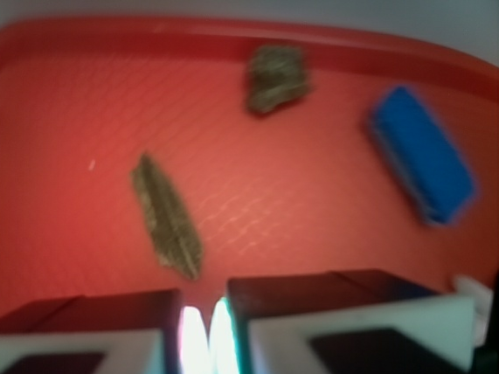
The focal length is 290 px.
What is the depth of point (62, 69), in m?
0.149
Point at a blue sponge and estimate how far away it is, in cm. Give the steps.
Location: (423, 156)
Edge pixels: (387, 97), (457, 211)
Apparent span = sqrt((457 - 387)**2 + (211 - 97)**2) = 134 px
Real span ~ 6.1 cm
Distance = focal length * real span / apparent span = 290 * 6.1 / 134 = 13.2 cm
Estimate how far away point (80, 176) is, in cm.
14.4
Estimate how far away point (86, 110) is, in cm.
14.7
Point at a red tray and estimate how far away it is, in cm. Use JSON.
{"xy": [56, 105], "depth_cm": 14.8}
